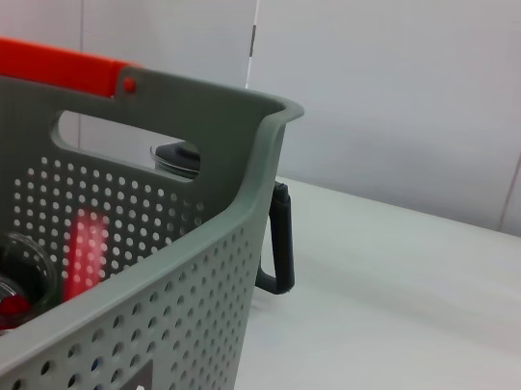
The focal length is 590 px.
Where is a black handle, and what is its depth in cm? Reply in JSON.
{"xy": [278, 284], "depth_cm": 48.1}
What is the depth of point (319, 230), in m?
0.699
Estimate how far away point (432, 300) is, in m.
0.564
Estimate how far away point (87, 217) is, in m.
0.405
